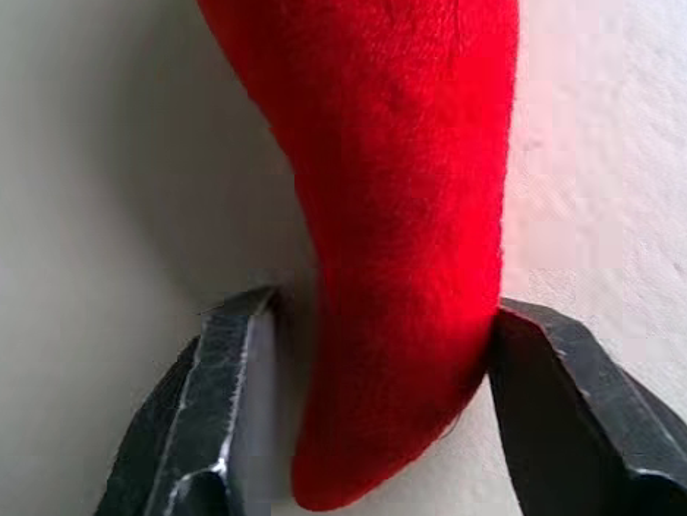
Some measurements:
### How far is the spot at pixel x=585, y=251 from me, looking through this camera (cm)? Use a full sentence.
In camera coordinates, the spot at pixel x=585, y=251 has a depth of 10.3 centimeters.

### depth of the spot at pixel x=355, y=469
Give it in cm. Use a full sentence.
Relative to the camera, the spot at pixel x=355, y=469 sits at a depth of 9.0 centimeters.

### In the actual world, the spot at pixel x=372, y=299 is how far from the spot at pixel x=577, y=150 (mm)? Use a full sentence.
distance from the spot at pixel x=372, y=299 to the spot at pixel x=577, y=150 is roughly 50 millimeters

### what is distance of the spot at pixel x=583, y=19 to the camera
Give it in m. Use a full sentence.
Seen from the camera, the spot at pixel x=583, y=19 lies at a depth of 0.102 meters.

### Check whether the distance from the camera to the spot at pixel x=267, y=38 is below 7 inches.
yes

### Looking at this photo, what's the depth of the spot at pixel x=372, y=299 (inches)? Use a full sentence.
Measured from the camera, the spot at pixel x=372, y=299 is 3.2 inches away.

